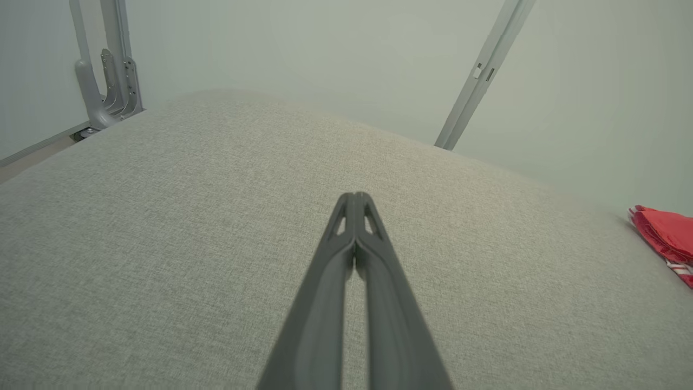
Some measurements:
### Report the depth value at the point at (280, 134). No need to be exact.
About 15 in.

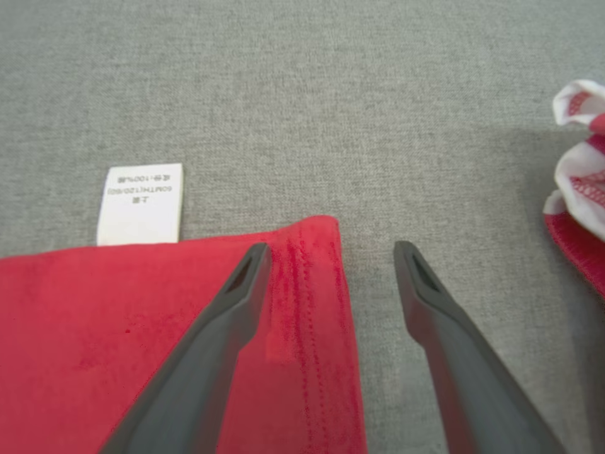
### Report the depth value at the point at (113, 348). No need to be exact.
About 4 in.

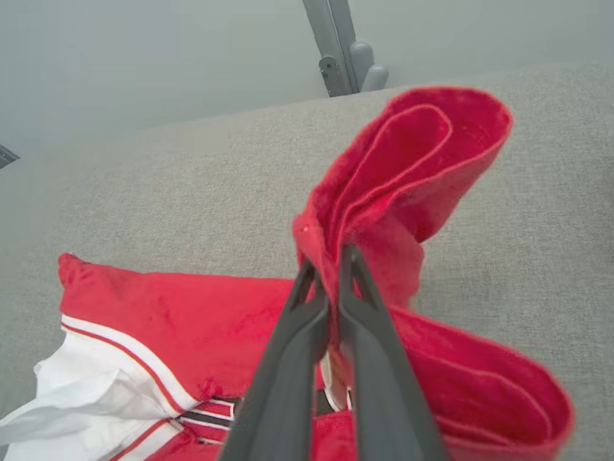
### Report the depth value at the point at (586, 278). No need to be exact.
About 8 in.

